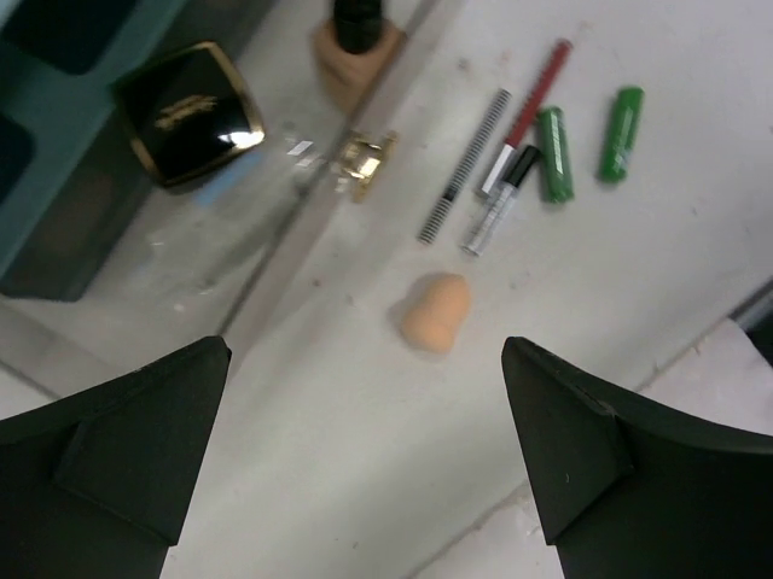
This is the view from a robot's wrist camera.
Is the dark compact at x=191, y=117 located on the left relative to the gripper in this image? yes
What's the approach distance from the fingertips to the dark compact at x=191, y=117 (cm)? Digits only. 14.4
